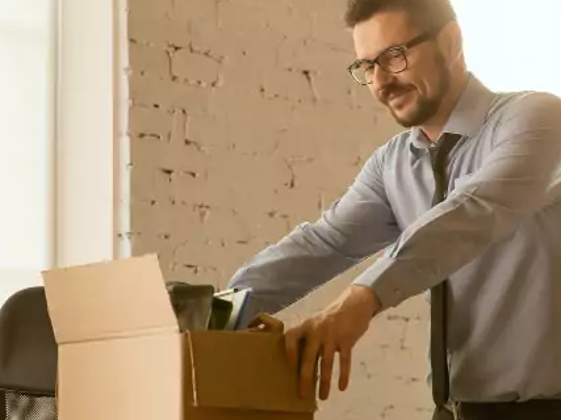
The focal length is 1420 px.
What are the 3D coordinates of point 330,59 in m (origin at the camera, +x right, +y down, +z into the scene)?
(0.12, -0.37, 3.51)

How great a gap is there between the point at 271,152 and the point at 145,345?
68.9 inches

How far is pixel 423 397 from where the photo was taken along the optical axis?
3.54m

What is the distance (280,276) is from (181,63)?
3.28ft

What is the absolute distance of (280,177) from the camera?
342cm

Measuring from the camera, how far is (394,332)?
353cm

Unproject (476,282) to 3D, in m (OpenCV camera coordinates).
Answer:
(0.33, 0.12, 2.37)

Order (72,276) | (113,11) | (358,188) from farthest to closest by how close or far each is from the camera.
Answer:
1. (113,11)
2. (358,188)
3. (72,276)

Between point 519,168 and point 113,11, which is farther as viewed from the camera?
point 113,11

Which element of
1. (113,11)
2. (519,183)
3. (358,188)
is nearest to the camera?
(519,183)

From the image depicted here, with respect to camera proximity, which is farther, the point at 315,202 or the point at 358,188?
the point at 315,202

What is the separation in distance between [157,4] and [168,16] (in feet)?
0.13

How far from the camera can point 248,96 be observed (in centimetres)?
340

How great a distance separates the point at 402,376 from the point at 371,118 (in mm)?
648

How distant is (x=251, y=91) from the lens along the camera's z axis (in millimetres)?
3401

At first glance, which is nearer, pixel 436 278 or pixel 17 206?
pixel 436 278

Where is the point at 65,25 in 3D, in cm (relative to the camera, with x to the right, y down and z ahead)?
(-51, -44, 340)

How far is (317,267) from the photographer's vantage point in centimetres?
252

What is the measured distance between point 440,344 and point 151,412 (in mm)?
797

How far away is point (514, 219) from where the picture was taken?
2152 mm

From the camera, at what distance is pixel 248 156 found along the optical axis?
3379mm

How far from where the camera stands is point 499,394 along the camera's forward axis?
7.49ft

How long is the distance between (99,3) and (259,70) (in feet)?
1.35
